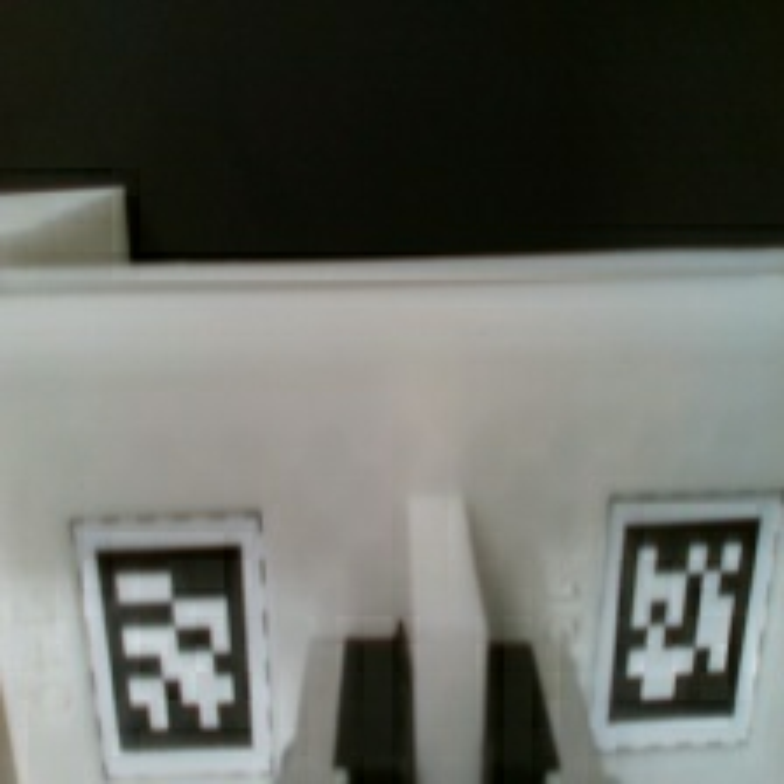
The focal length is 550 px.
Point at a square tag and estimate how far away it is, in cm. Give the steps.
Position in the image: (176, 607)
Edges: (90, 649), (268, 641)
Span in pixels = sqrt((268 - 90)^2 + (649 - 641)^2) = 178 px
Actual span: about 3.5 cm
Distance from the camera = focal length * actual span / span in pixels = 550 * 3.5 / 178 = 10.8 cm
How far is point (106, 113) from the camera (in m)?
0.124
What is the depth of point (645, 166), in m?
0.135
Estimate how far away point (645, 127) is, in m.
0.134
